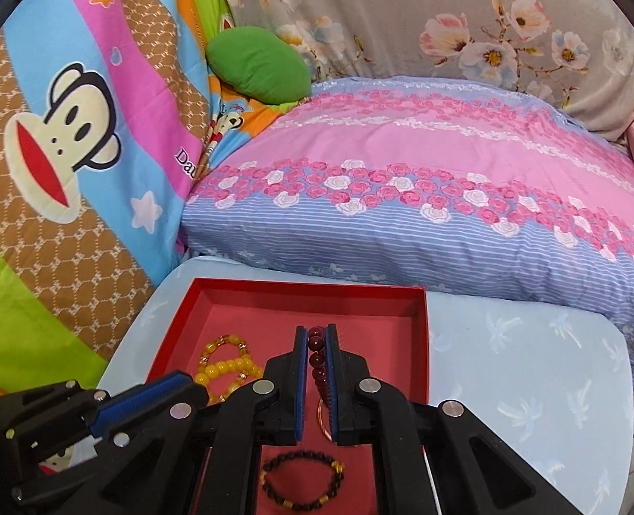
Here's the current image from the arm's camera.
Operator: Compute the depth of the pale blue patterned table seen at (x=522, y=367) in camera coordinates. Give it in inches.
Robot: Approximately 7.2 inches.
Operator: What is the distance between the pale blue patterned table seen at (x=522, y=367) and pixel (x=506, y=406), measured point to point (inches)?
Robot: They're about 1.7 inches apart.
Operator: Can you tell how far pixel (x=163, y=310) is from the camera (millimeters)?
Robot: 315 millimeters, roughly.
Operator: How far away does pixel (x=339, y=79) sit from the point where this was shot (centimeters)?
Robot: 82.3 centimeters from the camera.
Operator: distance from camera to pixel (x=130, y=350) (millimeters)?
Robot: The camera is 276 millimeters from pixel (x=130, y=350).
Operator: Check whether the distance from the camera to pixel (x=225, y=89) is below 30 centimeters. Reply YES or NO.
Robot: NO
